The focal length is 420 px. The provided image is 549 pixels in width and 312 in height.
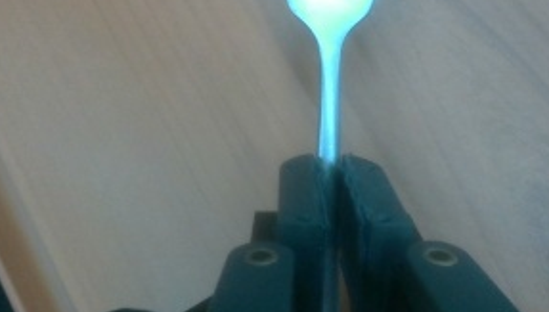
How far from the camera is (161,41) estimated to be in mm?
147

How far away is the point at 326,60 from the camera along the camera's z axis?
0.335 ft

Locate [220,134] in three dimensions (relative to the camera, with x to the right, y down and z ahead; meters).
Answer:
(-0.018, -0.007, 0.141)

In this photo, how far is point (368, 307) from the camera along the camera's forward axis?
75 millimetres

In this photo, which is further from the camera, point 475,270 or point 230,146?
point 230,146

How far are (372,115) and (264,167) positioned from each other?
3.8 cm

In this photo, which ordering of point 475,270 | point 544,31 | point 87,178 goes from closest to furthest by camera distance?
point 475,270
point 544,31
point 87,178

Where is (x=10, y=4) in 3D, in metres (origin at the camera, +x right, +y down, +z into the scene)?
(-0.099, -0.057, 0.160)

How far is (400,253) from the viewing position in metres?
0.07

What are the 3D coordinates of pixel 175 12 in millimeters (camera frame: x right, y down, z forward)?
(-35, -50, 147)

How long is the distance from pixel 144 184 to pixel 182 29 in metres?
0.06

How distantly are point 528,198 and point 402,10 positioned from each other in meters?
0.07

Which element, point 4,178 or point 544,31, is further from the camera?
point 4,178

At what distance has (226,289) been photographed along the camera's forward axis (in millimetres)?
62

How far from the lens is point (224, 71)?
0.14 metres

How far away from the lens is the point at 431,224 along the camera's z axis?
4.84 inches

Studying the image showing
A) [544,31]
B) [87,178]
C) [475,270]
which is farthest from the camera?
[87,178]

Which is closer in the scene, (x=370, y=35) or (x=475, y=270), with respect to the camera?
(x=475, y=270)

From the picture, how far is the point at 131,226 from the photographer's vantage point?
0.476 feet

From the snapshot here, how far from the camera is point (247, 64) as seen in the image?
0.459 feet

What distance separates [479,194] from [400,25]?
0.06 metres

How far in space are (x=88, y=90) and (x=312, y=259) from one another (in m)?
0.11

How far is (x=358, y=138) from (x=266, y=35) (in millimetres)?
46
